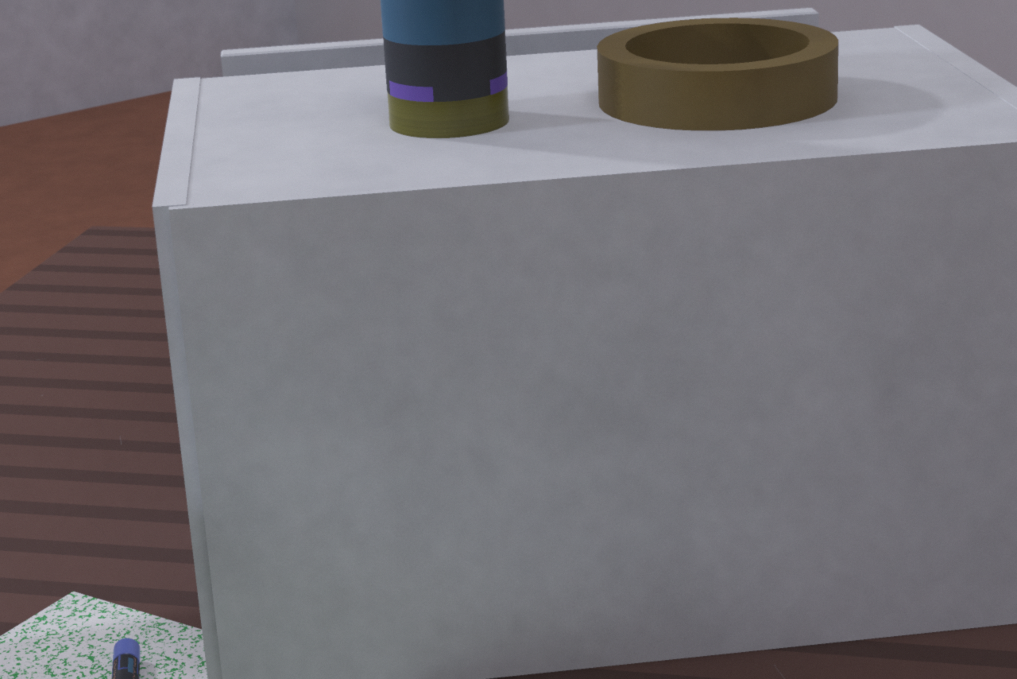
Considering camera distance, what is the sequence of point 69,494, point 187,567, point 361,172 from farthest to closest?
point 69,494
point 187,567
point 361,172

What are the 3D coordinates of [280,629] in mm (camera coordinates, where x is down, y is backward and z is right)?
(114, -770, -90)

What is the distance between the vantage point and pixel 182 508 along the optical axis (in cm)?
95.3

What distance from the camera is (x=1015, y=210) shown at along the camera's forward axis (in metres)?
0.745

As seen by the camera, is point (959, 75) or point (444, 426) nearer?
point (444, 426)

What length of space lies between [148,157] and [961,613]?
338.1 centimetres

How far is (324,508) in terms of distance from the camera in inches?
29.69

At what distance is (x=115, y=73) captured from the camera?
14.624 feet

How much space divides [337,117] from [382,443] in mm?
153

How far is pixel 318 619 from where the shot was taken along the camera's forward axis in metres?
0.771

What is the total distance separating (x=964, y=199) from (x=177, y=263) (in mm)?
297

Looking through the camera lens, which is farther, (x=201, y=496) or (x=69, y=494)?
(x=69, y=494)

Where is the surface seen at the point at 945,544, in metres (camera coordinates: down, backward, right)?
(0.083, -0.793, 0.178)

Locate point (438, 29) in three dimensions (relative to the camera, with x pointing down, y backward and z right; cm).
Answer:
(-12.1, -76.3, -2.8)

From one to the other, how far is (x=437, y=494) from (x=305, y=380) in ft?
0.230

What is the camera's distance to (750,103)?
76.6cm

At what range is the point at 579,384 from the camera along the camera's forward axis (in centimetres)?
74.9

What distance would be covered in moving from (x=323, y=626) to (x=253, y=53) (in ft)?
1.172

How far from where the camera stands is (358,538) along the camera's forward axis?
761mm

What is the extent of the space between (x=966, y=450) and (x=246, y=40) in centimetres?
402.6

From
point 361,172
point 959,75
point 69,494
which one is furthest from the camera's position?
point 69,494

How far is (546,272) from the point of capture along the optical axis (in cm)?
73.1

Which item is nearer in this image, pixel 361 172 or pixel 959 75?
pixel 361 172
